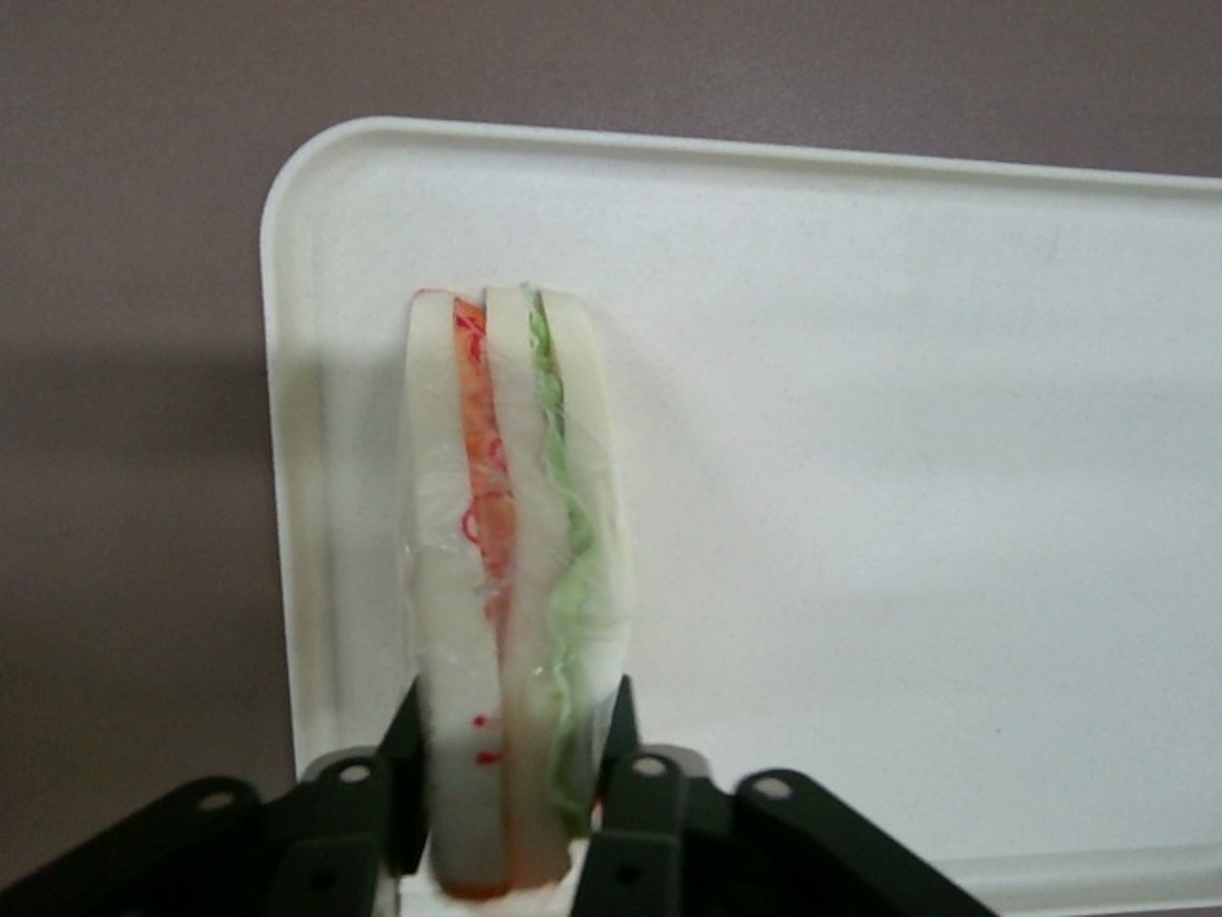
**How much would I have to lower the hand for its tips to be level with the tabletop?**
about 8.0 cm

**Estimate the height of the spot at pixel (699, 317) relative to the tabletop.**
about 0.0 cm

